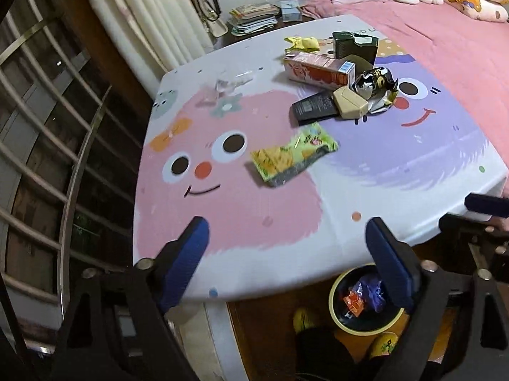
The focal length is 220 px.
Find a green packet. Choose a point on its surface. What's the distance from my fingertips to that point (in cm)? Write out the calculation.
Where the fingertips would meet: at (283, 217), depth ≈ 13.1 cm
Green packet: at (294, 156), depth ≈ 30.8 cm
Ahead = object depth - fingertip depth = 30.8 - 13.1 = 17.7 cm
Right of the fingertips ≈ 1.5 cm
Down from the fingertips ≈ -4.0 cm
Straight-line distance = sqrt(ahead^2 + right^2 + down^2) = sqrt(17.7^2 + 1.5^2 + (-4.0)^2) = 18.2 cm
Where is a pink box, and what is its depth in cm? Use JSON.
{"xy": [314, 67], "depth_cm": 36.7}
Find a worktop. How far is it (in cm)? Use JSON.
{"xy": [428, 205], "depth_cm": 24.4}
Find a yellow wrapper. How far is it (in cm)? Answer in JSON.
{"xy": [303, 42], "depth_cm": 44.8}
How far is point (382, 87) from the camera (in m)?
0.318
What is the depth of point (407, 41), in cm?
66.3
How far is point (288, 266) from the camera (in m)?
0.246
